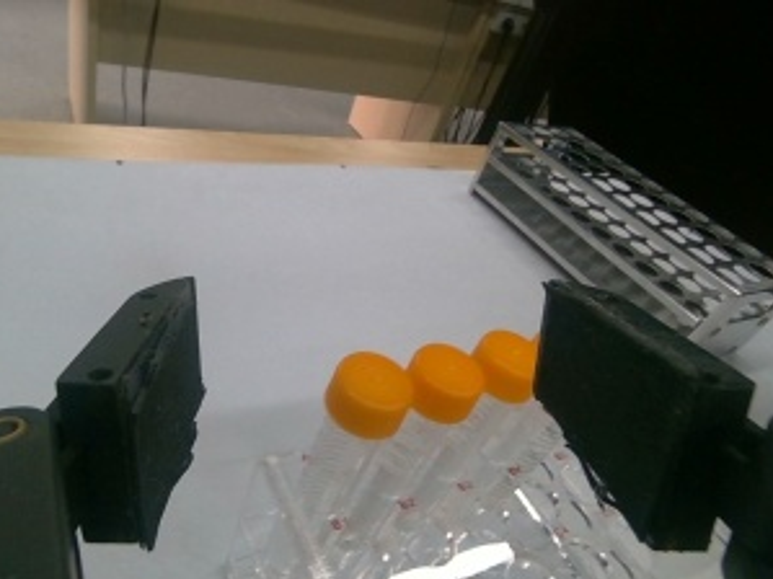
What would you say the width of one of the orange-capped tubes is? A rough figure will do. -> About 20 millimeters.
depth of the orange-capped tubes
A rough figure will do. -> About 138 millimeters.
